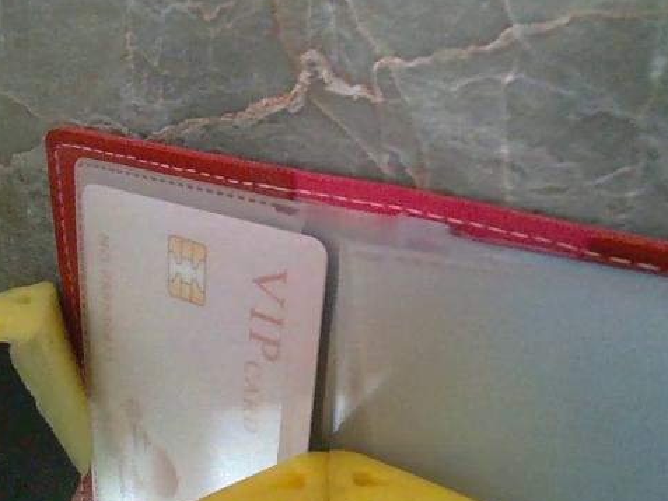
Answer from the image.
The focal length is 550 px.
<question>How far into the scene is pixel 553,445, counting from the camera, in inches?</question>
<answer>It's 3.1 inches away.</answer>
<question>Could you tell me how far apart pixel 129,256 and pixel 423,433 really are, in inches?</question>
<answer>Somewhere around 2.6 inches.</answer>
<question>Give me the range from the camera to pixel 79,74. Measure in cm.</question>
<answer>Maybe 10.7 centimeters.</answer>
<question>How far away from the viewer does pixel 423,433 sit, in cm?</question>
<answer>Approximately 8.7 centimeters.</answer>
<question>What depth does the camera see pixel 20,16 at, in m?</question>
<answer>0.111 meters.</answer>
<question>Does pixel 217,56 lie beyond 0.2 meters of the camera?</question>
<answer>no</answer>
